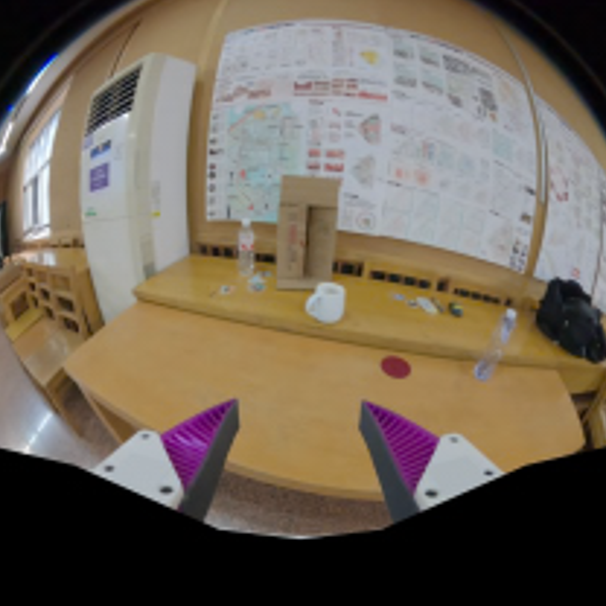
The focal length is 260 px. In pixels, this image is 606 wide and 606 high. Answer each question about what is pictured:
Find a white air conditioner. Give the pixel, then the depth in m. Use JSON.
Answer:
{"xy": [126, 182], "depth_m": 0.728}

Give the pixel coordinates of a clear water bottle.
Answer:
(252, 257)

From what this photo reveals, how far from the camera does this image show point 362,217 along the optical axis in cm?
102.9

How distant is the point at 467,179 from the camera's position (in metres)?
0.838

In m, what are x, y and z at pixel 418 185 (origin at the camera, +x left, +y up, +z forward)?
(-0.486, 0.501, 0.916)

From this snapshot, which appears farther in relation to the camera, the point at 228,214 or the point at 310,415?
the point at 228,214

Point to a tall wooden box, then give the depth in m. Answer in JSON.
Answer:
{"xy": [307, 240], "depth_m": 0.983}

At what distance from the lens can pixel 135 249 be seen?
2.856ft

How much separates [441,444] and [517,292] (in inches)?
55.85

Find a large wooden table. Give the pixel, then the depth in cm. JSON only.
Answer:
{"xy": [266, 377], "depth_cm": 60.2}

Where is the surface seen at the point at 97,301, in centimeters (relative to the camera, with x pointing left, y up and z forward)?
(118.0, 1.6, 110.5)

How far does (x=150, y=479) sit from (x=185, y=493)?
14 millimetres

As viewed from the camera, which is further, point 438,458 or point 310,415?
point 310,415

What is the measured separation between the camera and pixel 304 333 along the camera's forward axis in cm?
76.3

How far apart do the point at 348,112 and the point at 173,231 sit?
0.964m

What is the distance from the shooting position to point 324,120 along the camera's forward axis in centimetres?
87.5

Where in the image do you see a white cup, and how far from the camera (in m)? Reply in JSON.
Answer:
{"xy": [327, 304], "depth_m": 0.708}

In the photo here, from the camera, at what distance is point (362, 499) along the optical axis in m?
0.358

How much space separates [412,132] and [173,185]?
1.079 m

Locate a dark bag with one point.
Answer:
(572, 316)

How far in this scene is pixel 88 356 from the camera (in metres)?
0.546

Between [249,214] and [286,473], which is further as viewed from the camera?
[249,214]

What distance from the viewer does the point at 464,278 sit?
40.81 inches
